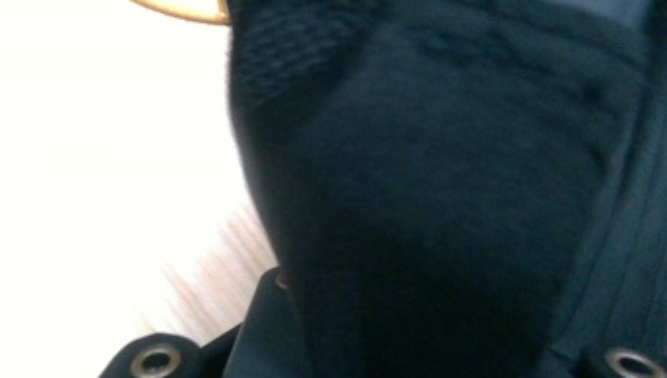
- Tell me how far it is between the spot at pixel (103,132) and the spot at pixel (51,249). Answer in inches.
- 2.2 inches
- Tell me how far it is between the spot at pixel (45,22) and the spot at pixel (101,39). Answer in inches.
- 1.1 inches
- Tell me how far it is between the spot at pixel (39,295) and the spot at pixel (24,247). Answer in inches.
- 0.8 inches
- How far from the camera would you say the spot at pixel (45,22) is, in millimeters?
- 202 millimeters
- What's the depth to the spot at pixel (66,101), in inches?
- 7.0 inches
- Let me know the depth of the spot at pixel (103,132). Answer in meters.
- 0.174 meters
